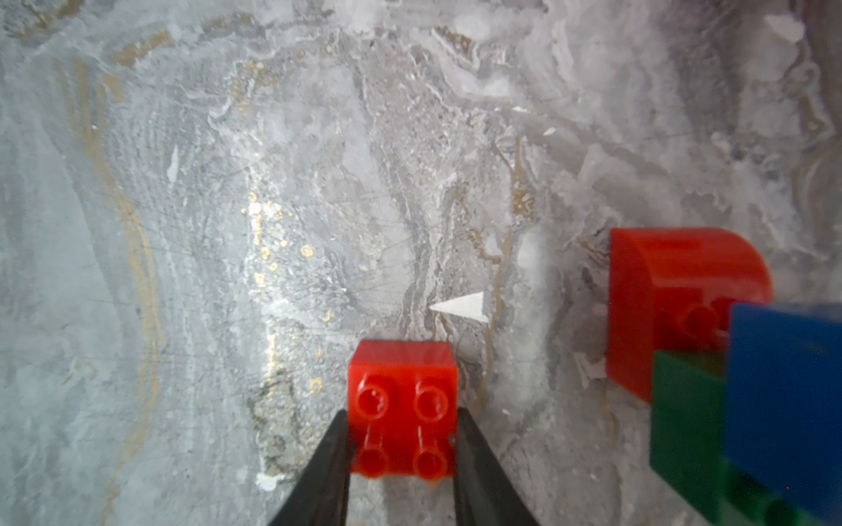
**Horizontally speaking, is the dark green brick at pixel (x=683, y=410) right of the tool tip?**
Yes

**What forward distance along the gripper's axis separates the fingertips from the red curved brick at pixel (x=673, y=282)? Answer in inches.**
Roughly 0.3 in

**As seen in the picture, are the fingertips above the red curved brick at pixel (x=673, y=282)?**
No

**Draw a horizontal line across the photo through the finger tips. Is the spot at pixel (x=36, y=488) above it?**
No

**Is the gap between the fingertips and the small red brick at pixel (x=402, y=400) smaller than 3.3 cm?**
Yes

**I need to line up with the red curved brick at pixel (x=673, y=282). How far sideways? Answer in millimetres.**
Right by 73 mm

